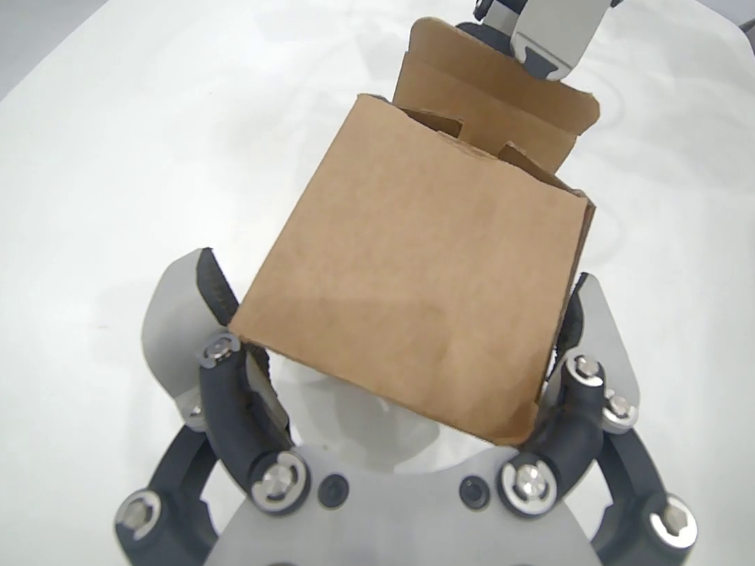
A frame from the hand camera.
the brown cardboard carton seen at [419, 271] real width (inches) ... 3
